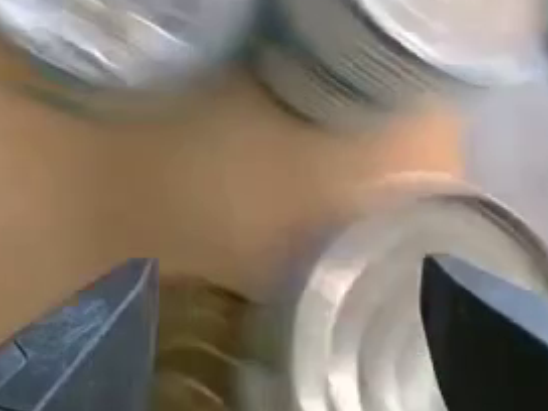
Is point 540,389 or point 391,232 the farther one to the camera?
point 391,232

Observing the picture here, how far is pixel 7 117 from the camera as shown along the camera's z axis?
320mm

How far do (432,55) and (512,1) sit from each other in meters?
0.036

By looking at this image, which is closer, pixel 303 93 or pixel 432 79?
pixel 432 79

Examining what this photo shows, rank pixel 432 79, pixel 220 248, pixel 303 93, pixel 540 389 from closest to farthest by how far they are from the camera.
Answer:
pixel 540 389, pixel 432 79, pixel 303 93, pixel 220 248

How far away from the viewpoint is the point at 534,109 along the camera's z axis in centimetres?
174.1

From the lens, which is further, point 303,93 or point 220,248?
point 220,248

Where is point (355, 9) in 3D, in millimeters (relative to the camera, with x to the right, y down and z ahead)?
(21, -50, 166)

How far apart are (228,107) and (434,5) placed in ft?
0.689

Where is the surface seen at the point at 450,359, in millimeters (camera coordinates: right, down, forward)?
(25, 22, 96)

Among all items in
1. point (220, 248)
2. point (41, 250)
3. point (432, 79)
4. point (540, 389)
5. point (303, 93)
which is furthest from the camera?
point (220, 248)

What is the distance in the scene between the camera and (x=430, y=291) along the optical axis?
0.105 m

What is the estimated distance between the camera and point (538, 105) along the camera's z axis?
175.0 centimetres

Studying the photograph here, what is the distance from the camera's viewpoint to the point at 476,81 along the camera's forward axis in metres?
0.178

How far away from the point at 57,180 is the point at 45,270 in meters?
0.046

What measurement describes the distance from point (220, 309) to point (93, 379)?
0.935 feet

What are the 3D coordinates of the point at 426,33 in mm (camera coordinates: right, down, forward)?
(39, -45, 169)

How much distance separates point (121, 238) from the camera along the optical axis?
33.8 cm

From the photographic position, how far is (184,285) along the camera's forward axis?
34.8cm

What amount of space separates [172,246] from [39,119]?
0.314 ft

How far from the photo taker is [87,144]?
0.337 meters

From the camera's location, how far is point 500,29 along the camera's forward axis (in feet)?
0.597

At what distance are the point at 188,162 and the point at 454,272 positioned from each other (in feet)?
0.903
